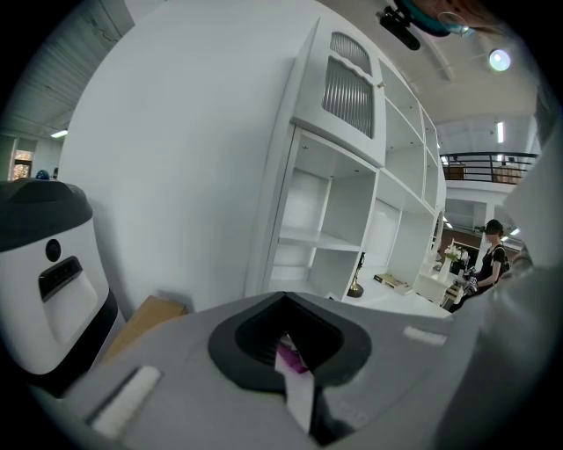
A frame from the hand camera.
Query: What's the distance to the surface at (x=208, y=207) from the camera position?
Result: 17.3 in from the camera.
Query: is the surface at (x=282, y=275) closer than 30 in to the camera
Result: Yes.
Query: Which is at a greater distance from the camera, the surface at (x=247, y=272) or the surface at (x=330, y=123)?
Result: Looks like the surface at (x=247, y=272).
